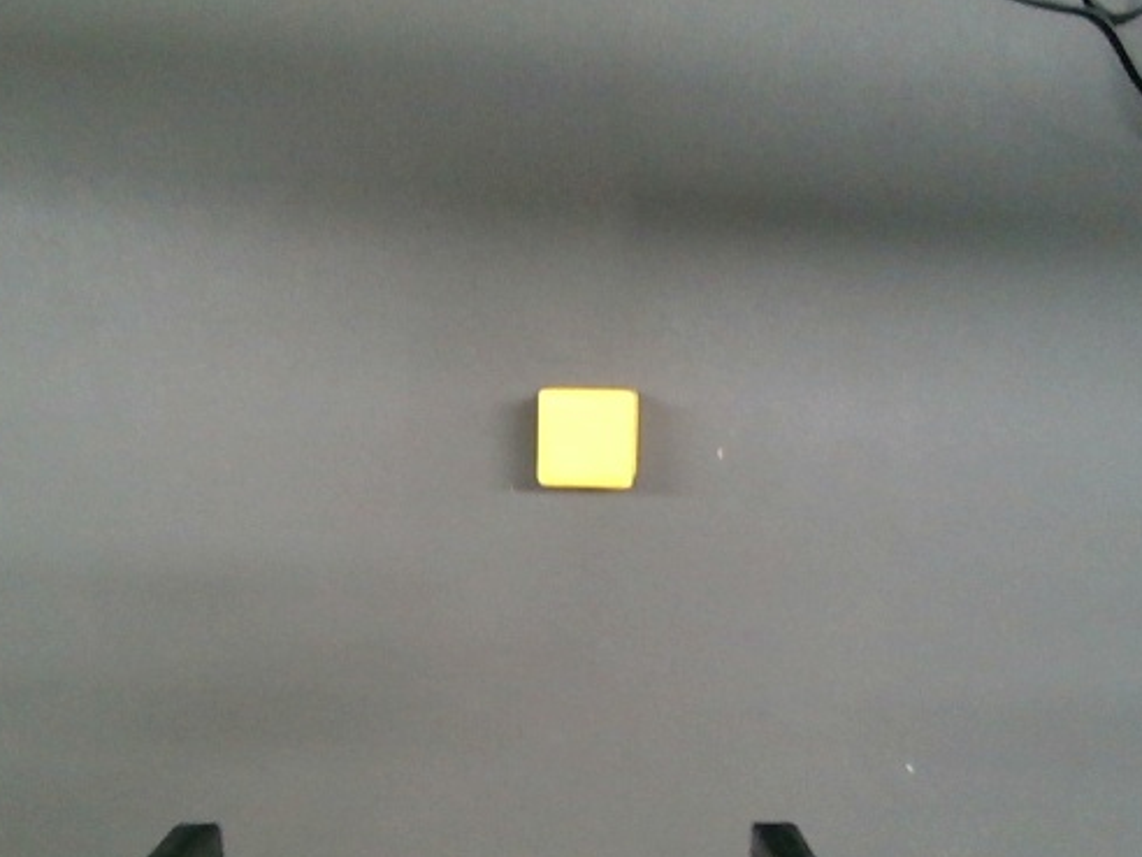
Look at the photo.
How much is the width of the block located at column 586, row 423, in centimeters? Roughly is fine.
5 cm wide.
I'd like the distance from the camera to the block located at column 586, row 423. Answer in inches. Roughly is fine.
Approximately 19 in.
